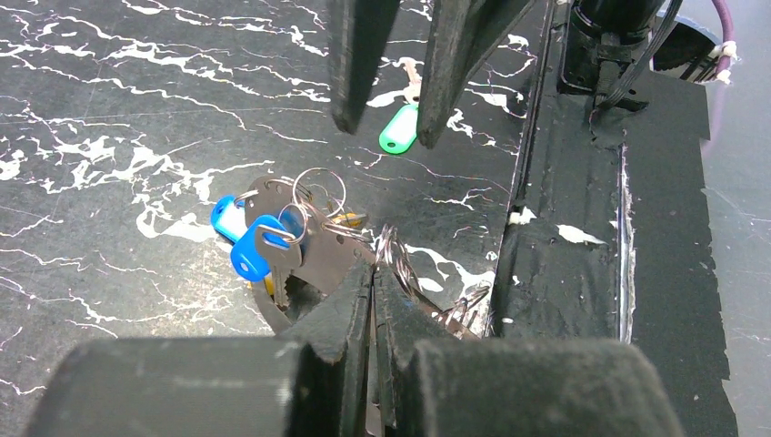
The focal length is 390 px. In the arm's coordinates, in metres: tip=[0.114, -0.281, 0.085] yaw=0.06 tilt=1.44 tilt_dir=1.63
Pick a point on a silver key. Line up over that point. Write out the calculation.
Silver key: at (282, 257)
Where the gripper would land: (367, 326)
Gap right in the image ≈ -0.041 m
Gap up in the image ≈ 0.018 m
Image right, in the arm's axes = (cos(yaw), sin(yaw)) = (cos(0.06), sin(0.06)) = (0.998, 0.060)
Image up, in the arm's axes = (-sin(yaw), cos(yaw)) = (-0.060, 0.998)
Move = gap right * image right + gap up * image up = -0.041 * (0.998, 0.060) + 0.018 * (-0.060, 0.998) = (-0.042, 0.016) m
New position = tip + move = (0.114, -0.281) + (-0.042, 0.016) = (0.072, -0.265) m
Distance to move = sqrt((-0.042)^2 + 0.016^2) = 0.045 m
Lined up to begin with (within 0.02 m)? 0.045 >= 0.02, so no
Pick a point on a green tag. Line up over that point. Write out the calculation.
Green tag: at (400, 132)
Where the gripper would land: (367, 326)
Gap right in the image ≈ 0.021 m
Gap up in the image ≈ 0.137 m
Image right, in the arm's axes = (cos(yaw), sin(yaw)) = (cos(0.06), sin(0.06)) = (0.998, 0.060)
Image up, in the arm's axes = (-sin(yaw), cos(yaw)) = (-0.060, 0.998)
Move = gap right * image right + gap up * image up = 0.021 * (0.998, 0.060) + 0.137 * (-0.060, 0.998) = (0.013, 0.138) m
New position = tip + move = (0.114, -0.281) + (0.013, 0.138) = (0.127, -0.143) m
Distance to move = sqrt(0.013^2 + 0.138^2) = 0.139 m
Lined up to begin with (within 0.02 m)? 0.139 >= 0.02, so no
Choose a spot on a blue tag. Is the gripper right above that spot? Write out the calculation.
Blue tag: at (250, 264)
Where the gripper would land: (367, 326)
Gap right in the image ≈ -0.060 m
Gap up in the image ≈ 0.022 m
Image right, in the arm's axes = (cos(yaw), sin(yaw)) = (cos(0.06), sin(0.06)) = (0.998, 0.060)
Image up, in the arm's axes = (-sin(yaw), cos(yaw)) = (-0.060, 0.998)
Move = gap right * image right + gap up * image up = -0.060 * (0.998, 0.060) + 0.022 * (-0.060, 0.998) = (-0.061, 0.018) m
New position = tip + move = (0.114, -0.281) + (-0.061, 0.018) = (0.053, -0.263) m
Distance to move = sqrt((-0.061)^2 + 0.018^2) = 0.064 m
Lined up (within 0.02 m)? 0.064 >= 0.02, so no
